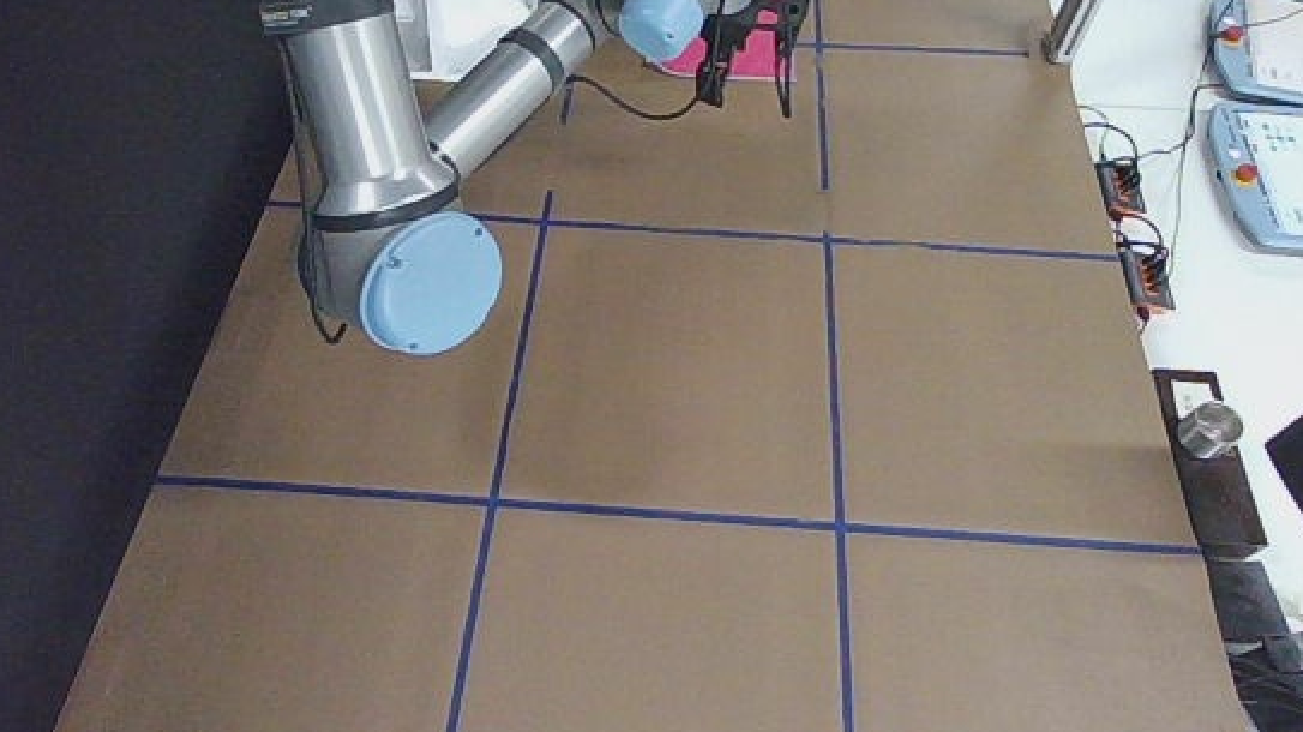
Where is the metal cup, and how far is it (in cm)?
(1213, 428), 109.6 cm
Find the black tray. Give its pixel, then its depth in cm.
(1217, 502), 106.1 cm
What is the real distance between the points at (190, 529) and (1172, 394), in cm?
120.4
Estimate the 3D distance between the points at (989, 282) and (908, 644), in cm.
49.2
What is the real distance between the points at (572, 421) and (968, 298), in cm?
54.9
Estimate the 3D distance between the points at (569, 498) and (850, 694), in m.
0.364
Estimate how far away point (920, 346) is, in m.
1.143
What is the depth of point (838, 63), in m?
1.448
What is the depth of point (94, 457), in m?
1.067
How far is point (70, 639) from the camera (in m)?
1.042
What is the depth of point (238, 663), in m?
0.927
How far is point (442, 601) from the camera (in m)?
0.961
